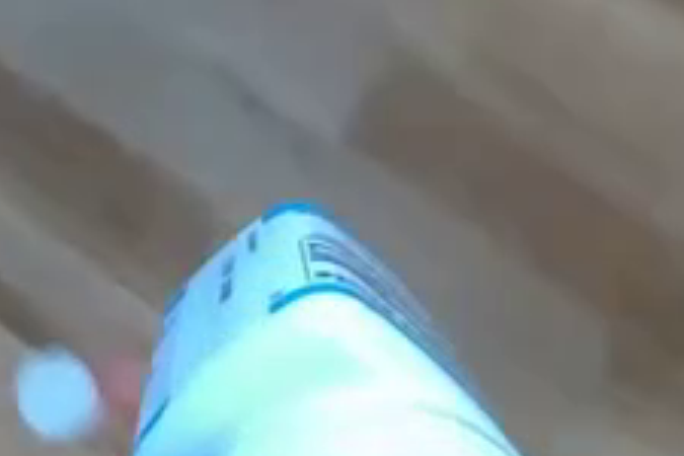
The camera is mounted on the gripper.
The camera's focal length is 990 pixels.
[INFO] estimated width of the white lid at (62,408): 0.03 m
[INFO] the white lid at (62,408) distance to camera: 0.32 m
